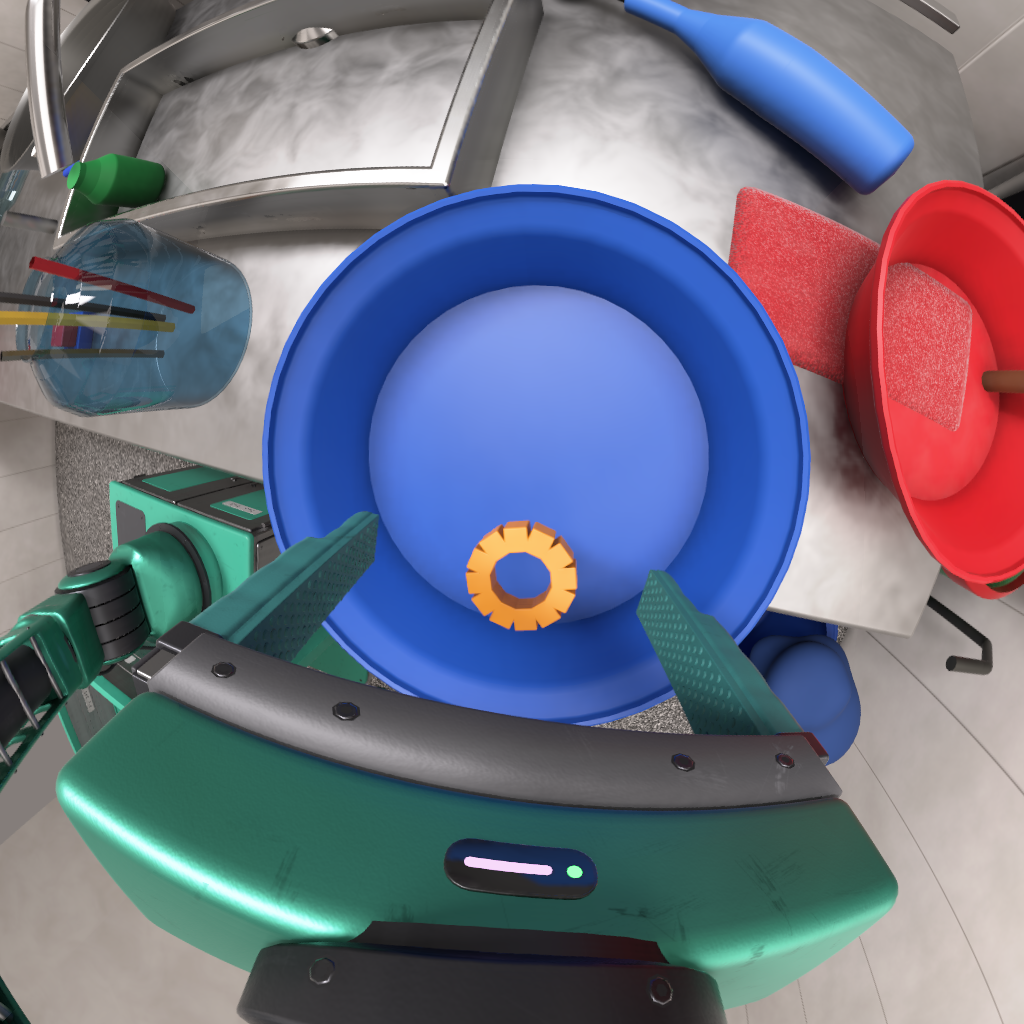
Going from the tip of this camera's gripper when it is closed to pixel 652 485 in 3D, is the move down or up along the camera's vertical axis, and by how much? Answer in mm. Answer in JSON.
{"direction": "up", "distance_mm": 48}

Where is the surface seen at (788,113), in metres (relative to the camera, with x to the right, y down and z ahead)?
(0.240, -0.346, 0.225)

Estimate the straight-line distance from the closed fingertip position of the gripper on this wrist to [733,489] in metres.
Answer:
0.214

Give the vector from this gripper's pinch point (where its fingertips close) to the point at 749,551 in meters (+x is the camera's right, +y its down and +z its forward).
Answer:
(0.174, 0.004, 0.089)

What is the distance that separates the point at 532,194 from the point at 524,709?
15.01 inches

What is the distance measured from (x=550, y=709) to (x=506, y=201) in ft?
1.243

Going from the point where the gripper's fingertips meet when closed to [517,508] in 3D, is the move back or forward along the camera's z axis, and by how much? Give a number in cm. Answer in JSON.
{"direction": "forward", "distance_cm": 18.9}

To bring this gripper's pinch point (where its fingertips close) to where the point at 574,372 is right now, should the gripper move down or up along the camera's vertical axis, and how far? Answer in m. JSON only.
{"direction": "up", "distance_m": 0.142}

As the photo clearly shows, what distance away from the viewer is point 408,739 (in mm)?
63

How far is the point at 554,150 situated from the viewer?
0.319m

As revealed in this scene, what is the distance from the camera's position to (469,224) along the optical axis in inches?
10.54

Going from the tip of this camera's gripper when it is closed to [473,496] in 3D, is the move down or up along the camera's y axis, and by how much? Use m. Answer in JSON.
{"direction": "up", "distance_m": 0.039}

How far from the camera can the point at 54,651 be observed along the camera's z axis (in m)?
0.271

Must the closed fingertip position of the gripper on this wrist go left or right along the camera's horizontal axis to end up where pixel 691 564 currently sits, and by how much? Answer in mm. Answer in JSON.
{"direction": "right", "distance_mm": 152}

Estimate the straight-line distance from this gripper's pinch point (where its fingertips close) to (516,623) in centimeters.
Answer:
9.3

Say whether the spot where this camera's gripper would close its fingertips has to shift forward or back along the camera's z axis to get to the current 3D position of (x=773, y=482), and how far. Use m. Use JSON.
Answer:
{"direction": "forward", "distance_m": 0.072}

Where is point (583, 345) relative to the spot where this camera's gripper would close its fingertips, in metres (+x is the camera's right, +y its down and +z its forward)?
(0.060, -0.165, 0.149)

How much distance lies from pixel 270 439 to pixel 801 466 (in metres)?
0.385

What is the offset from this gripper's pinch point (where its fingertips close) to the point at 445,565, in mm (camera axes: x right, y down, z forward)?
(-63, 25, 212)

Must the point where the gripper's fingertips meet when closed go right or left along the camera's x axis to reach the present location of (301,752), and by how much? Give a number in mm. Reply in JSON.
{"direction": "left", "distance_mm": 31}
